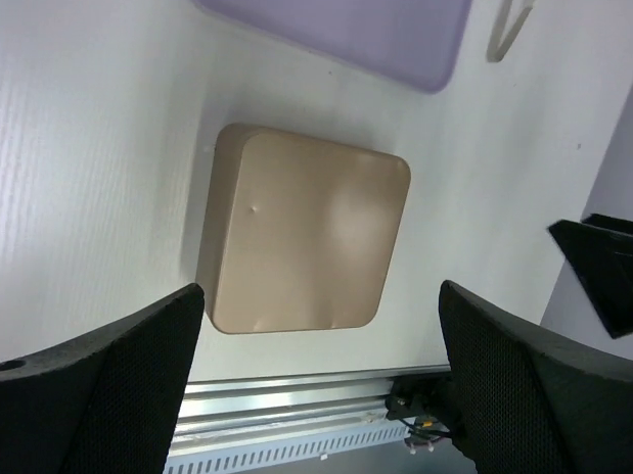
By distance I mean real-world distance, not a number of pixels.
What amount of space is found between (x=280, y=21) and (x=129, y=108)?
15.4 centimetres

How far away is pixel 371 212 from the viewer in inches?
15.28

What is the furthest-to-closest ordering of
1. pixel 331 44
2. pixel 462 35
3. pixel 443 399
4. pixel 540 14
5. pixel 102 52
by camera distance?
pixel 443 399, pixel 540 14, pixel 462 35, pixel 331 44, pixel 102 52

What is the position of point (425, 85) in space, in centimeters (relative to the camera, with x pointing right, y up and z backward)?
(12.5, 17.4, -45.3)

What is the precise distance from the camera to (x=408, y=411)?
592mm

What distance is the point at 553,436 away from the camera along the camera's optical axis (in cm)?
7.1

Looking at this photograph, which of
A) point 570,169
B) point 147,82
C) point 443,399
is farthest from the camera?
point 570,169

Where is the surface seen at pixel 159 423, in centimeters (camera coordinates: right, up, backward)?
(-4.4, -5.2, -11.0)

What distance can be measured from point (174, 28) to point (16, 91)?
0.410 ft

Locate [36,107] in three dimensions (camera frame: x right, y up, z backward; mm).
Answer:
(-208, 96, -297)

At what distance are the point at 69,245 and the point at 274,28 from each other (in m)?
0.260

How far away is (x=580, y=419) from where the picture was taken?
0.063m

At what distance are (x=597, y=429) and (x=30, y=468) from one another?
0.092m

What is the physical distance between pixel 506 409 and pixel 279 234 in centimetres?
27.0

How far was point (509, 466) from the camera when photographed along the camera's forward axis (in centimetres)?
8.9

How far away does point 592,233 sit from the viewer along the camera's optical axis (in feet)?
0.810

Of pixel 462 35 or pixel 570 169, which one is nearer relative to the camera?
pixel 462 35

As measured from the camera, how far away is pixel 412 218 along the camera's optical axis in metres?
0.507

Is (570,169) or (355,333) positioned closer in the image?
(355,333)

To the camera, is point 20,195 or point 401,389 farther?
point 401,389

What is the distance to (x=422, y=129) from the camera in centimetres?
47.3

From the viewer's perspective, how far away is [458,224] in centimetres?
55.0

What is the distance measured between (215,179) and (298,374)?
272 mm
